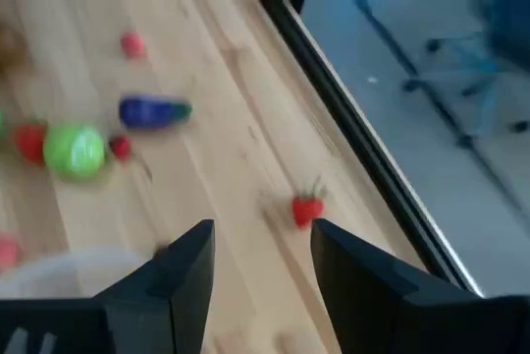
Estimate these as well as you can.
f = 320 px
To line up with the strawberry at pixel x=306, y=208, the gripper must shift right.
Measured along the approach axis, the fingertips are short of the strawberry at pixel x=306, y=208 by 198 mm.
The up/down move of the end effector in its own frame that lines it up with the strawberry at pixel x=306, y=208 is 87 mm down.
